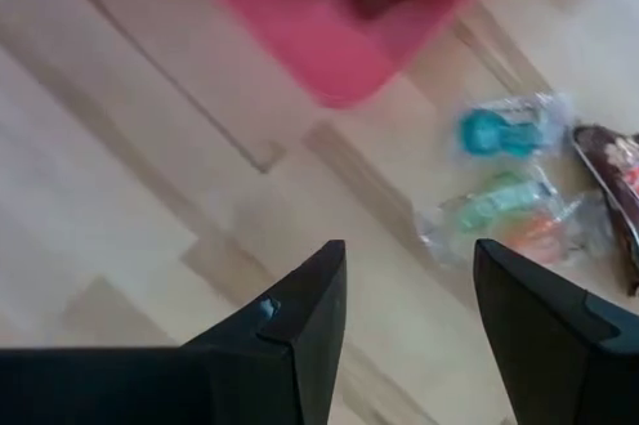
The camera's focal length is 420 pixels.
**Question:** If a marble started at the dark brown candy bar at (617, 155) and rolled straight toward the right edge of the photo, would it cross the photo's centre line?
**Answer:** no

**Question:** Moving sideways, through which edge could the dark brown candy bar leave the frame only after the longer trip: right or left?
**Answer:** left

